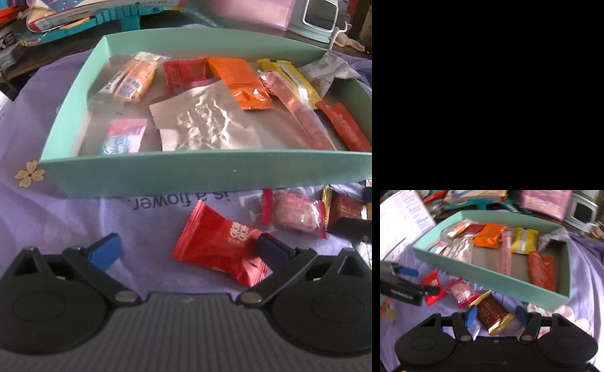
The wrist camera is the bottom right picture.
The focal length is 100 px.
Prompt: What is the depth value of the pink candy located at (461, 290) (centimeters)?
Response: roughly 17.8 centimeters

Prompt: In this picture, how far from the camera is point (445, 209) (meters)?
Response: roughly 0.485 meters

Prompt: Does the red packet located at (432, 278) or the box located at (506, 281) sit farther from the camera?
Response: the red packet

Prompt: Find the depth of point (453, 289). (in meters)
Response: roughly 0.183 meters

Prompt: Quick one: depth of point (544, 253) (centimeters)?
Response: roughly 23.3 centimeters

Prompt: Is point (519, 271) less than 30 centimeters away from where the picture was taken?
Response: yes

